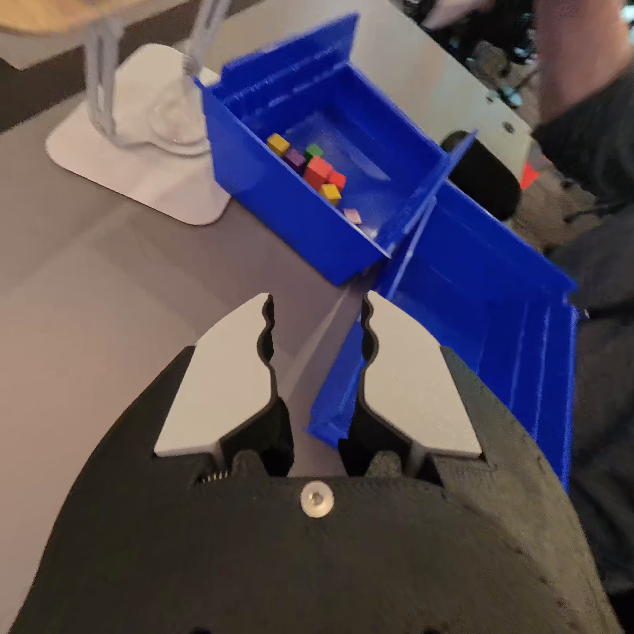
<question>Point (x=157, y=367) — depth? Report lengths in mm. Just the number.</question>
<answer>239</answer>
<question>Distance from point (x=197, y=155) to point (x=96, y=77)? Report lengths in mm. Just the number.</question>
<answer>104</answer>
<question>What's the depth to point (x=96, y=77)? Report lengths in mm. Just the number.</question>
<answer>213</answer>
<question>Which is at a greater distance from the camera, point (x=30, y=3) or point (x=171, y=194)?</question>
<answer>point (x=171, y=194)</answer>
<question>Determine whether point (x=197, y=155) is located at a distance greater than 600 mm from the camera. Yes or no?</question>
<answer>no</answer>
<question>Point (x=562, y=205) — depth? Report lengths in mm. Just the number.</question>
<answer>2138</answer>
<question>Estimate depth: point (x=627, y=37). Report lengths in mm. Just the number.</question>
<answer>322</answer>
<question>How far would I have to move to get from point (x=30, y=3) to point (x=627, y=37) in a straight line? Report lengths in mm. Just the number.</question>
<answer>580</answer>
